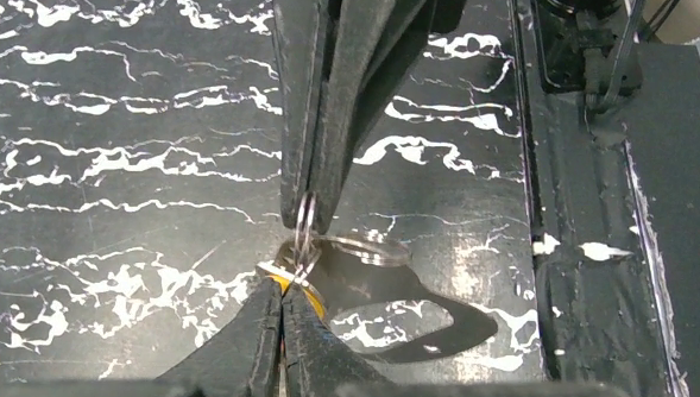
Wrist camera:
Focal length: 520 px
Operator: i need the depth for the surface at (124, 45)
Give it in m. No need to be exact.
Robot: 0.45
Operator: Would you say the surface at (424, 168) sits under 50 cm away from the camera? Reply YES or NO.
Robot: YES
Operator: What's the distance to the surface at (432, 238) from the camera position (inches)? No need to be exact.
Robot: 14
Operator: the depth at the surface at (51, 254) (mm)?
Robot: 349
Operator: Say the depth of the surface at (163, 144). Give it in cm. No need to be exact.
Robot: 39
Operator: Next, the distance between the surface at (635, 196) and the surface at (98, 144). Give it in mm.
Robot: 399
